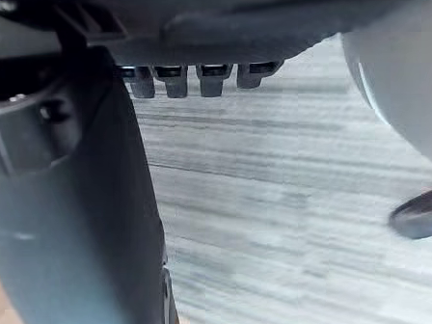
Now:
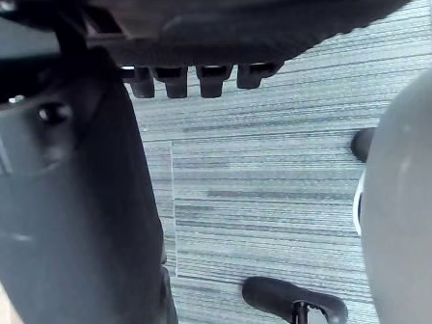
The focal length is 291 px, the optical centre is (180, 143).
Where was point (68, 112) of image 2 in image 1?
on the gripper
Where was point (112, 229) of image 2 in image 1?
on the gripper
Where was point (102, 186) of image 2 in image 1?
on the gripper
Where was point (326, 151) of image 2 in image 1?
hidden
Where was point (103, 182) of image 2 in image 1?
on the gripper
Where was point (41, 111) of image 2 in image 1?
on the gripper
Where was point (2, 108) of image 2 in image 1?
on the gripper
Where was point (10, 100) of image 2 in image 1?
on the gripper
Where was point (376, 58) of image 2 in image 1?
out of view
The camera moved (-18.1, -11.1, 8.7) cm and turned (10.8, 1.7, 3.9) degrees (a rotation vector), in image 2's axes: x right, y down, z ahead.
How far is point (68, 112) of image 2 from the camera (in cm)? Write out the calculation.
In image 1: it moves with the camera, so can't triangulate
Depth by eye ≈ 5.1 cm
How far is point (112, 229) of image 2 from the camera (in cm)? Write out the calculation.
In image 1: it moves with the camera, so can't triangulate
Depth by eye ≈ 6.0 cm
